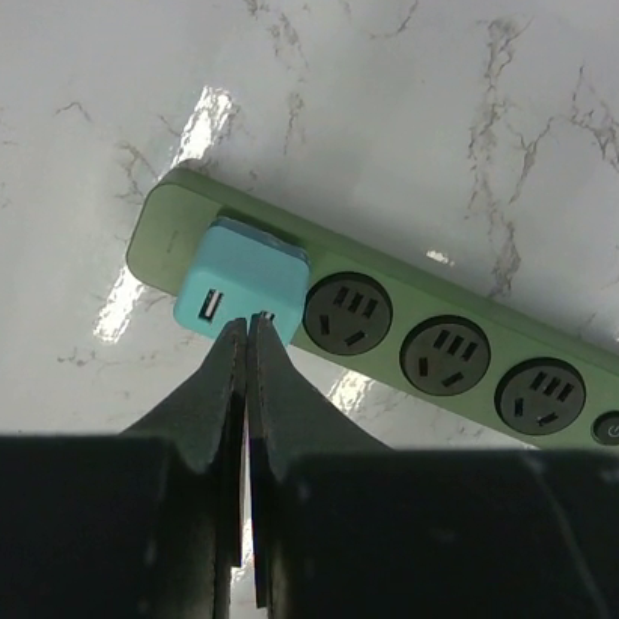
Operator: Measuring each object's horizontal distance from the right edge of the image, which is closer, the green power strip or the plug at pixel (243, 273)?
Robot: The green power strip.
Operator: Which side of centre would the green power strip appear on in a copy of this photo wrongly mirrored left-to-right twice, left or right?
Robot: Right.
